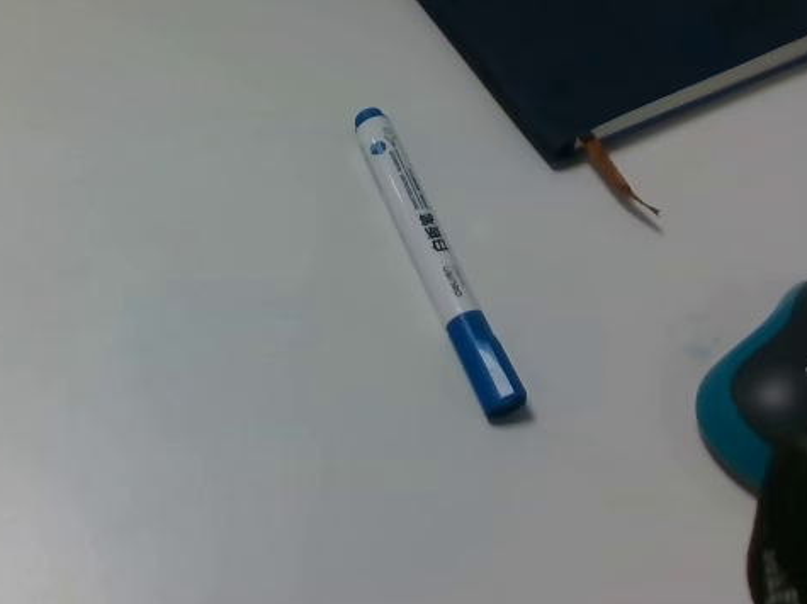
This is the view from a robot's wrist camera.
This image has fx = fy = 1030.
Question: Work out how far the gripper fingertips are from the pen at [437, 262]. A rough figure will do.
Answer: 0.28 metres

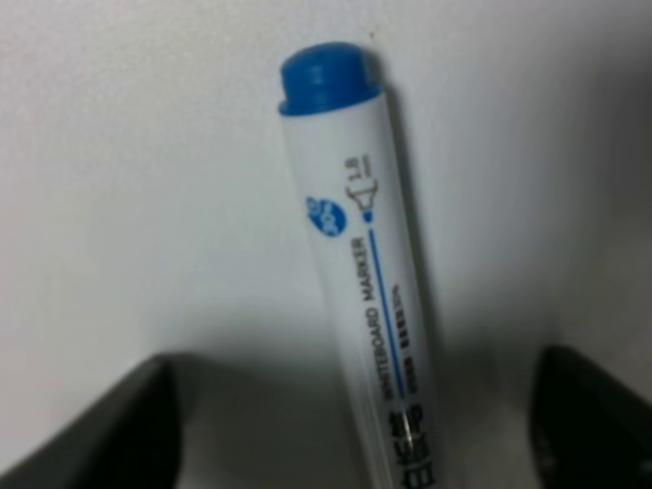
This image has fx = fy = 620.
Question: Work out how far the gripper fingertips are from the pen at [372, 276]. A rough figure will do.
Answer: 0.04 metres

